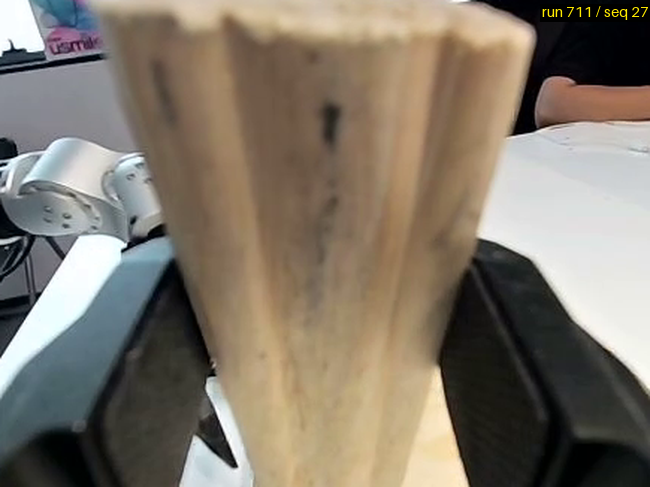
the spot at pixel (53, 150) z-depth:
32.0 centimetres.
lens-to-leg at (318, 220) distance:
6.1 centimetres.
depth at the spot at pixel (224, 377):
7.8 centimetres.
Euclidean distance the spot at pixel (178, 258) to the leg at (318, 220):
2.2 centimetres.
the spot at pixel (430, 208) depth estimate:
6.3 centimetres.
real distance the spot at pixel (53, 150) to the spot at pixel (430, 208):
33.9 centimetres.
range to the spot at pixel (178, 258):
6.6 centimetres.
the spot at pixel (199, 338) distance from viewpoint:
7.5 centimetres.
